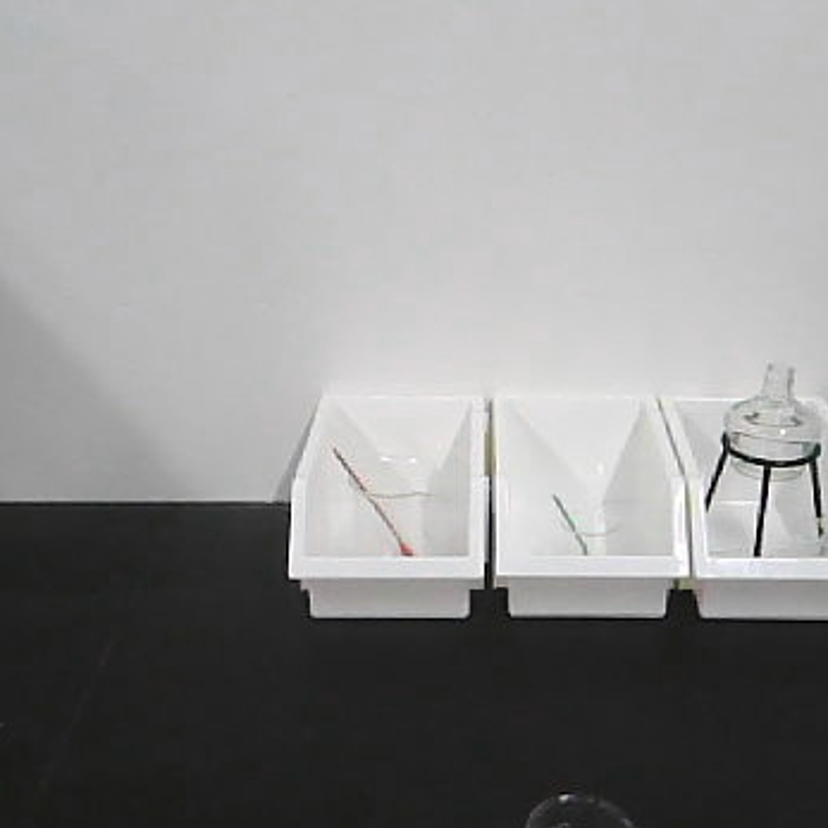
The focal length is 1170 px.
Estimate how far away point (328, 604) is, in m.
0.955
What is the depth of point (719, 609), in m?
0.953
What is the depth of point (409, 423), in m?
1.105
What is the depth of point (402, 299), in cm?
107.1
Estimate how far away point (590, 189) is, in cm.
102.9
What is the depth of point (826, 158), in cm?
102.7
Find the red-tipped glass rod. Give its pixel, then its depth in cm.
(402, 542), 106.3 cm
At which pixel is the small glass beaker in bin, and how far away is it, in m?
(399, 478), 1.114 m
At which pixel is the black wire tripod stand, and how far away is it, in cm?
(810, 459), 104.5 cm
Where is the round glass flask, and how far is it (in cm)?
(774, 437), 96.7 cm
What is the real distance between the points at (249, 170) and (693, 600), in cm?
53.1
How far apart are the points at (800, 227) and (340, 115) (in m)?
0.416
